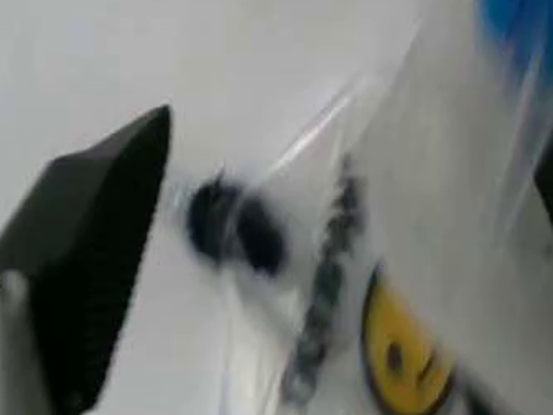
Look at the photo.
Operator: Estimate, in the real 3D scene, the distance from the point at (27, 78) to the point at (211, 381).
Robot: Just about 28.1 cm.
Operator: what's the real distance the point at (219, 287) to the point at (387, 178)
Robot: Approximately 16.8 cm.
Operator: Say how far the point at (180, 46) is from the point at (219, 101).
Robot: ~6.1 cm
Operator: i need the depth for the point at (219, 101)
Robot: The camera is 52.8 cm from the point at (219, 101).
